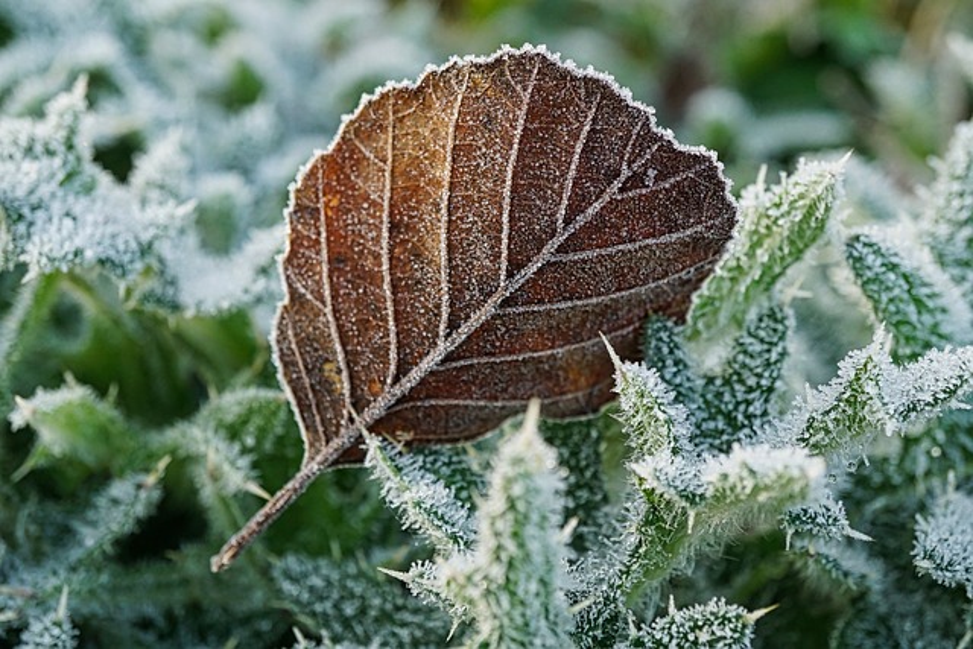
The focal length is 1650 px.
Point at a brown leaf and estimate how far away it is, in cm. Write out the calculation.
Position in the image: (484, 257)
Edges: (215, 558), (666, 134)
Size in pixels = √((666 - 215)² + (558 - 134)²) = 619 px
Actual size ≈ 7.0 cm
Depth = focal length · actual size / size in pixels = 1650 · 7.0 / 619 = 18.7 cm
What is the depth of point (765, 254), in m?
0.195
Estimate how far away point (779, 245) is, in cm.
19.5
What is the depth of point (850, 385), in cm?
17.8
